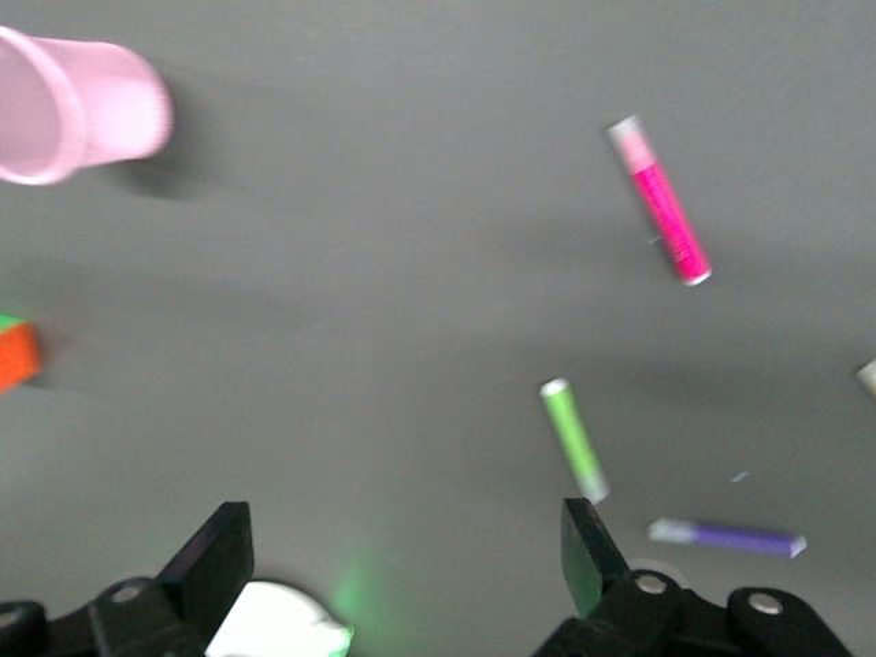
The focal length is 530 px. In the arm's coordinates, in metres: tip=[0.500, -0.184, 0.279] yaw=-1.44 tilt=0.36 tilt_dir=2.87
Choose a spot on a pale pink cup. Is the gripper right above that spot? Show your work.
Pale pink cup: at (77, 110)
Spot straight below the gripper: (479, 268)
Error right in the image: about -0.235 m
Error up in the image: about 0.124 m
Image right, in the arm's axes = (cos(yaw), sin(yaw)) = (cos(-1.44), sin(-1.44)) = (0.130, -0.991)
Image up, in the arm's axes = (-sin(yaw), cos(yaw)) = (0.991, 0.130)
Move = error right * image right + error up * image up = -0.235 * (0.130, -0.991) + 0.124 * (0.991, 0.130) = (0.092, 0.249) m
Target = tip + move = (0.500, -0.184) + (0.092, 0.249) = (0.592, 0.065) m
Length of the move = sqrt(0.092^2 + 0.249^2) = 0.265 m
Lined up (within 0.02 m)? 0.265 >= 0.02, so no
